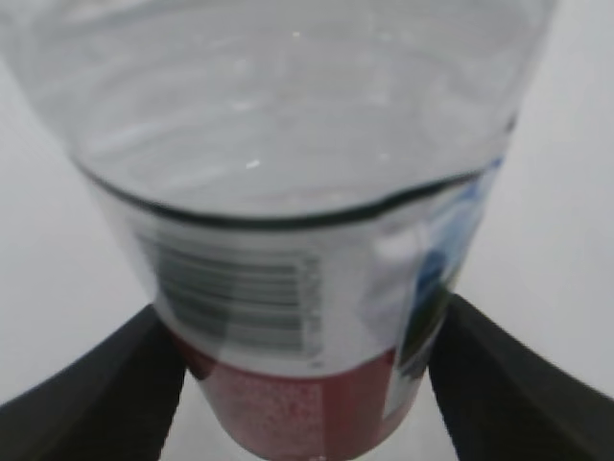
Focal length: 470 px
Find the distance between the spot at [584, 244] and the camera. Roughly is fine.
20 cm
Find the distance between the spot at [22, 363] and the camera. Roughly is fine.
17 cm
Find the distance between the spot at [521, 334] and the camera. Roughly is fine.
17 cm
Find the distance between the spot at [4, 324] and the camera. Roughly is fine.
18 cm
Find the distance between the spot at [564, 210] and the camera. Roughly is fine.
21 cm
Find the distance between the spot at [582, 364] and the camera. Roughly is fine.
16 cm
